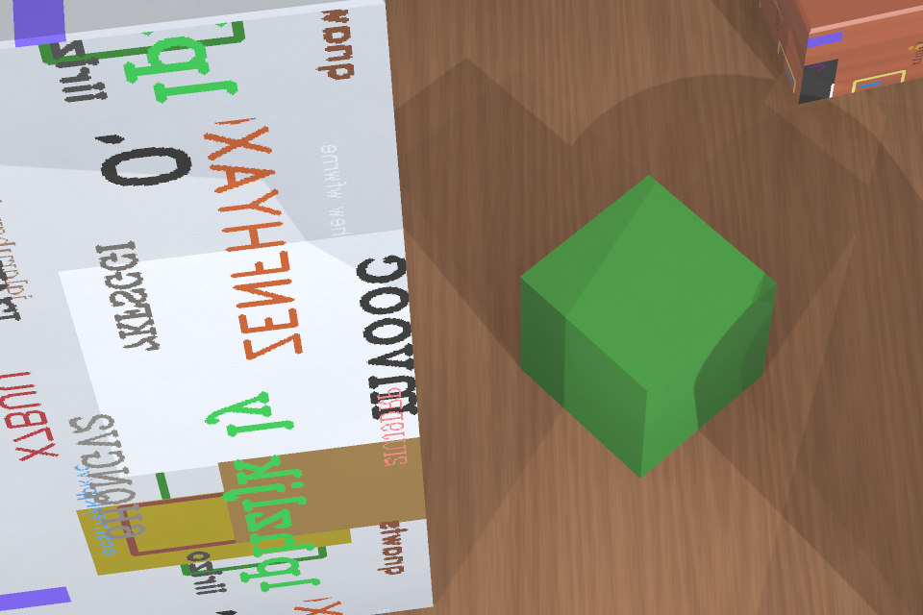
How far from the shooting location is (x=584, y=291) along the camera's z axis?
53.2cm

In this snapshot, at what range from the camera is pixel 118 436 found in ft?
1.497

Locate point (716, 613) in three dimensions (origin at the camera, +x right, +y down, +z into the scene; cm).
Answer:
(5.5, 6.6, 53.4)

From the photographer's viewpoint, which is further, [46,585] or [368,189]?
[46,585]

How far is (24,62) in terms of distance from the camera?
1.186 ft

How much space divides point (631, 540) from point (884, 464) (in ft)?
0.196

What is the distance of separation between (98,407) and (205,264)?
4.8 centimetres

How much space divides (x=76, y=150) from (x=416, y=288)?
20.6cm

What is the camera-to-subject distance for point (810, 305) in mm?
575

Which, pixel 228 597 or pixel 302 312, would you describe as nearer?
pixel 302 312

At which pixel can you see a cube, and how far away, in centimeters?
(644, 325), 52.7 centimeters

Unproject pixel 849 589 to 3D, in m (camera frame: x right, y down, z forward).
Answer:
(0.084, 0.061, 0.536)

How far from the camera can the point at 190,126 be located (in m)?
0.379

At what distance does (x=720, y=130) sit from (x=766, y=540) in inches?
4.37

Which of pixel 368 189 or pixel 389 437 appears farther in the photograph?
pixel 389 437

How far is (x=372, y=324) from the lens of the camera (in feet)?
1.426

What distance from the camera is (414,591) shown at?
20.78 inches

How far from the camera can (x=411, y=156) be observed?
60.0 cm
